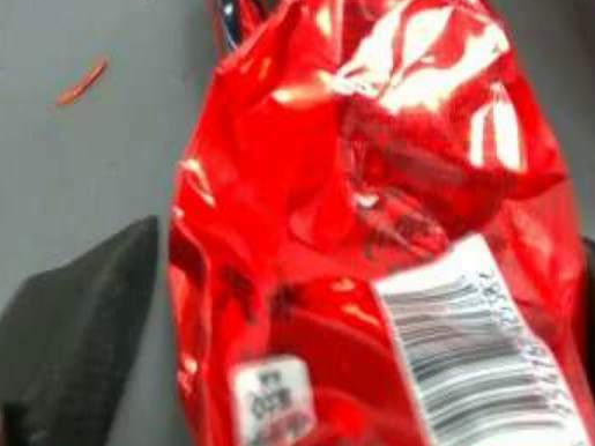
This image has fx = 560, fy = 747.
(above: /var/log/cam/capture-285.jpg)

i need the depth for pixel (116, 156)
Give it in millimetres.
154
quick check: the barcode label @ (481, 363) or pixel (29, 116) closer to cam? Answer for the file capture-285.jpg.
barcode label @ (481, 363)
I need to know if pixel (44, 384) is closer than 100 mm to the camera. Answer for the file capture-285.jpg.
yes
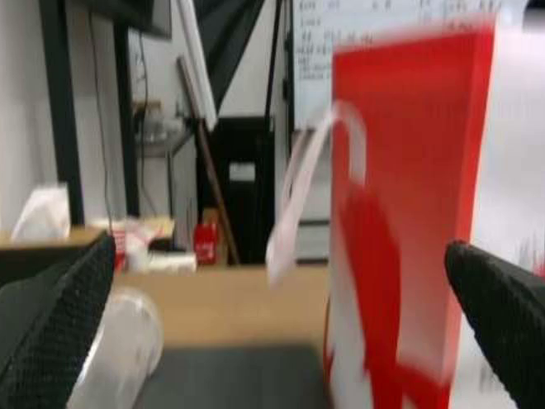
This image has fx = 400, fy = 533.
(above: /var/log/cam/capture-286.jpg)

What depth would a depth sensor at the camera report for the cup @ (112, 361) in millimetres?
408
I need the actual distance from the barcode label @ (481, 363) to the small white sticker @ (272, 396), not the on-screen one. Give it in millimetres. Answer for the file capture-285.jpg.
29
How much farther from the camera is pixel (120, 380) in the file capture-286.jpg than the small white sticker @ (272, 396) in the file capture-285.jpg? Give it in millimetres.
321
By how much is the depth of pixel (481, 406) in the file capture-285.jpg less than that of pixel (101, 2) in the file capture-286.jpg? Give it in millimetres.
828
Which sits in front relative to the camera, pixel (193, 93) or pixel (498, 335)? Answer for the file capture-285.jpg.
pixel (498, 335)
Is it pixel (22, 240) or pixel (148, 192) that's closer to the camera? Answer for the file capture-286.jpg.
pixel (22, 240)
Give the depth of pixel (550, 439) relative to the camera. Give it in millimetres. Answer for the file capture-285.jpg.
71
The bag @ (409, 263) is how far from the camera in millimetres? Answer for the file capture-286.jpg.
227
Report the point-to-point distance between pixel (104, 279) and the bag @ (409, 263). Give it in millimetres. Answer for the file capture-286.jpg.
170
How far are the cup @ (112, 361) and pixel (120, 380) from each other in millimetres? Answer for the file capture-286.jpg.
19
